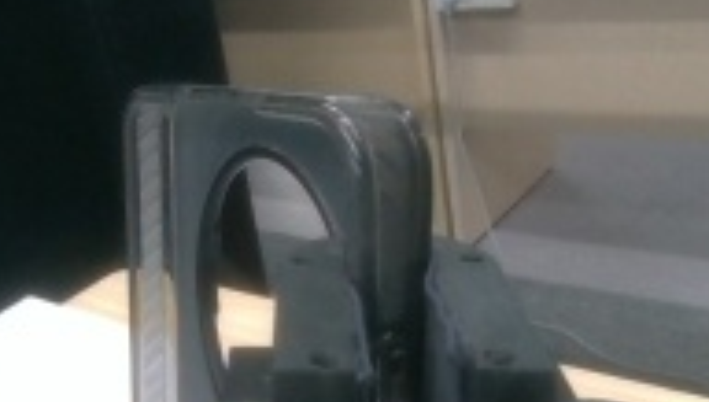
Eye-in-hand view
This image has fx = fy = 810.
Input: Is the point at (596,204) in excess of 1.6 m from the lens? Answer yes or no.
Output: yes
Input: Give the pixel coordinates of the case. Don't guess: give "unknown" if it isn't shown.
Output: (164,267)
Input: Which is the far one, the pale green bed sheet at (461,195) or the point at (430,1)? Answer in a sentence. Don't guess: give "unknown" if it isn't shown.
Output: unknown
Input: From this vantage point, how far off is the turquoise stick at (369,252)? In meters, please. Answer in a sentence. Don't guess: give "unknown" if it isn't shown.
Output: unknown
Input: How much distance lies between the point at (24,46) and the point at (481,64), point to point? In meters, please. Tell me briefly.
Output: Around 0.92 m.
